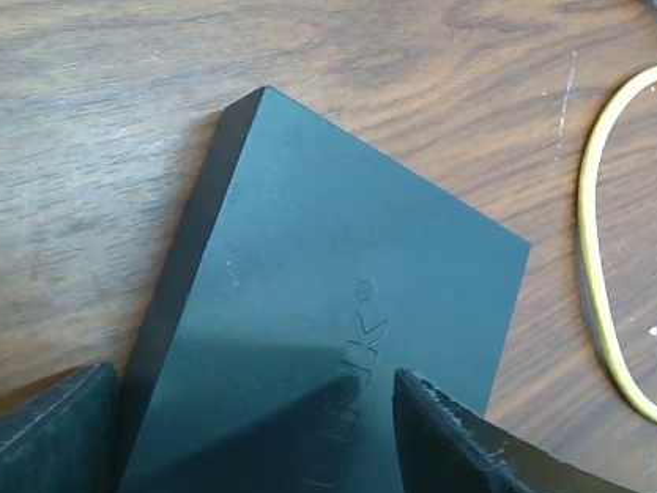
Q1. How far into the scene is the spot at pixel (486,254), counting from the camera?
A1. 0.18 metres.

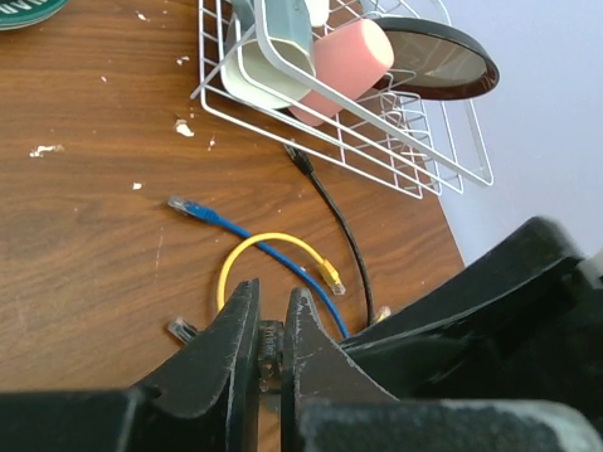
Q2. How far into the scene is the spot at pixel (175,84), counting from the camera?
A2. 0.43 metres.

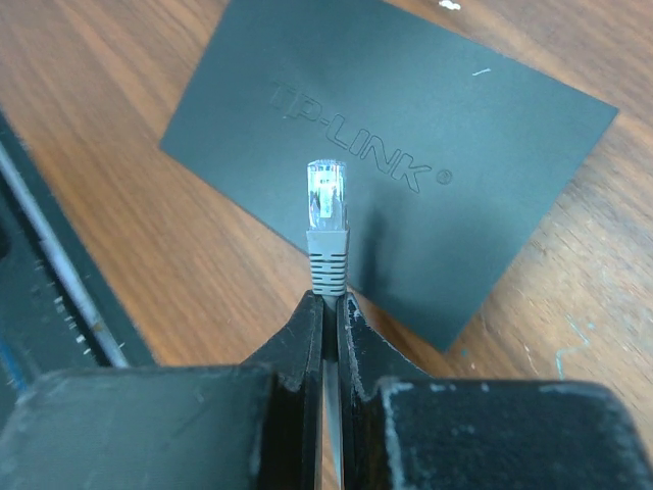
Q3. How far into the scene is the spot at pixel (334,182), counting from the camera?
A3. 0.12 metres.

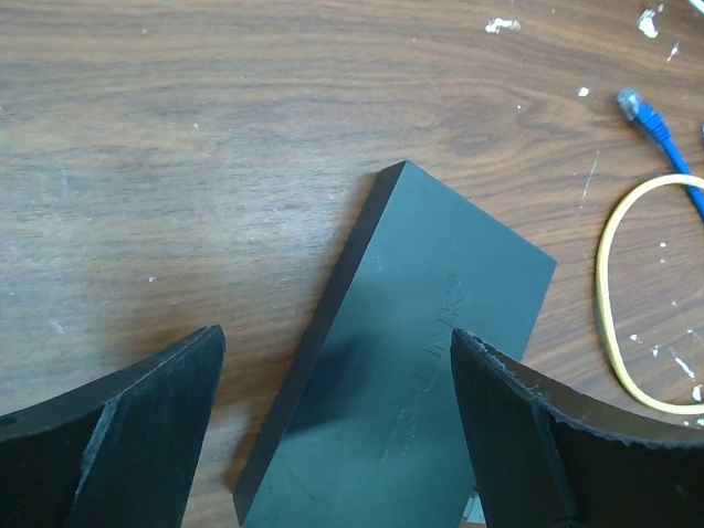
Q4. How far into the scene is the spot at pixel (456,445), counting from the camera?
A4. 0.19 metres.

